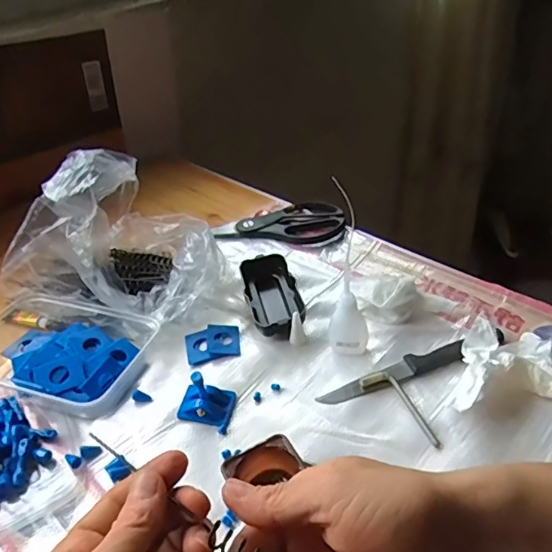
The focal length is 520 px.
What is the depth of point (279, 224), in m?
0.644
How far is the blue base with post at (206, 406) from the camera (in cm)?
43.3
